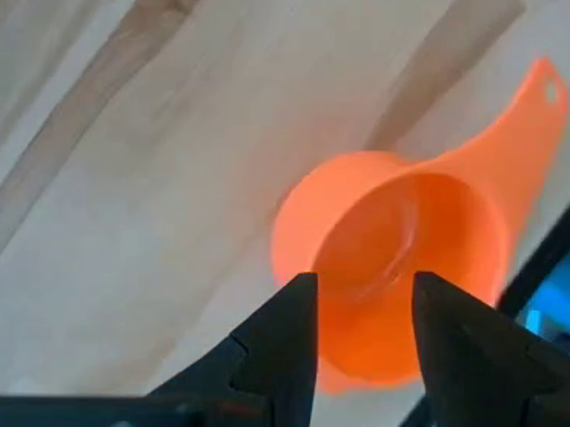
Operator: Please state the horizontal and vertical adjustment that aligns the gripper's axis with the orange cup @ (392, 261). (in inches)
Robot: Right 0.8 in, then down 1.7 in.
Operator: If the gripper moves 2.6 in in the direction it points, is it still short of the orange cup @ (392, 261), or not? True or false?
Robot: True.
